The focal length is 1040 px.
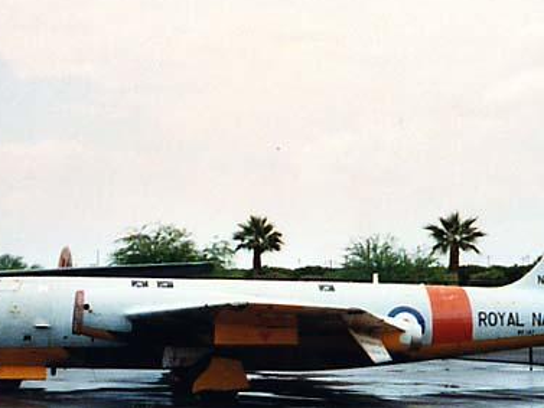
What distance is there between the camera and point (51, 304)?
20.0m

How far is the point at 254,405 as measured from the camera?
65.1 ft

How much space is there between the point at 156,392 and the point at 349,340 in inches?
171

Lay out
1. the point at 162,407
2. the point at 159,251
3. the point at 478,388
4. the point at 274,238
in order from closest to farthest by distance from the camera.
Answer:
1. the point at 162,407
2. the point at 478,388
3. the point at 159,251
4. the point at 274,238

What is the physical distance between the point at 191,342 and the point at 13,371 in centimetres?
348

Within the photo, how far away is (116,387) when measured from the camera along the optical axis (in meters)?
22.9

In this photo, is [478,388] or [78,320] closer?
[78,320]

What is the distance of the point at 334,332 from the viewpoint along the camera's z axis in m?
20.2

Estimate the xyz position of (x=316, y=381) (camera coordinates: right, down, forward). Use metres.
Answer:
(1.09, 4.32, 25.23)

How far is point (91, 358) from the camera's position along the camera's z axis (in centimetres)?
2025

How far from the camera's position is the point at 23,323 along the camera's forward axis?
19.8 meters

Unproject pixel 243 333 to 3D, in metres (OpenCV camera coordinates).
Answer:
(-0.54, 2.44, 19.51)

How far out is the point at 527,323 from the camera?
22.1m

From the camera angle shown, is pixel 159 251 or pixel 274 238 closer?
pixel 159 251

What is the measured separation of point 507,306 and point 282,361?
16.8 feet

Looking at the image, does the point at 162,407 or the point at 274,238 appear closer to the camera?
the point at 162,407

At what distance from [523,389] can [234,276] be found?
40536 millimetres

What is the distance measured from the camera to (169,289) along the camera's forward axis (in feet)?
68.0

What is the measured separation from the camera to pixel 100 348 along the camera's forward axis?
794 inches

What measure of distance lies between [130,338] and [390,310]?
538 centimetres

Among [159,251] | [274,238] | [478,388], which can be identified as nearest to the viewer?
[478,388]

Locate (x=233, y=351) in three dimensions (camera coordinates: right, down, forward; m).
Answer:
(-0.75, 2.83, 19.95)

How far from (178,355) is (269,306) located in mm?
2976
